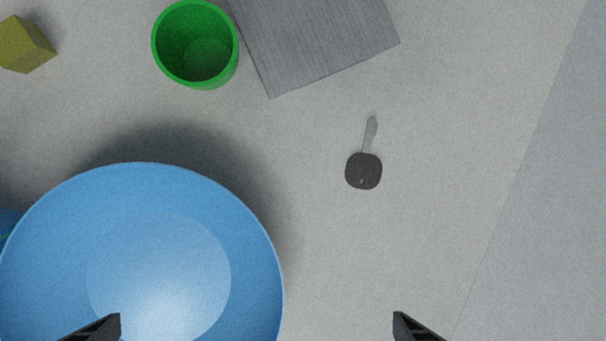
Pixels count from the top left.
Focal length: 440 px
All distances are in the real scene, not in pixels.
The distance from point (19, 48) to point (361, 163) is 24.0 cm.
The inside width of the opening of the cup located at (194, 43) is 4.4 cm.
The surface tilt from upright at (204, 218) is 61 deg.
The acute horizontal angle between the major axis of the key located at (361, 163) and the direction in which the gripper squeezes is 79 deg.
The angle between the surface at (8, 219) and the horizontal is 90 deg.
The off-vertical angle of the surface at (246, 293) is 57 deg.
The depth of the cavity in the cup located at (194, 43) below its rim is 6.2 cm.
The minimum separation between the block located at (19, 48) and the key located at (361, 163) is 21.9 cm.
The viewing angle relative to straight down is 7 deg.
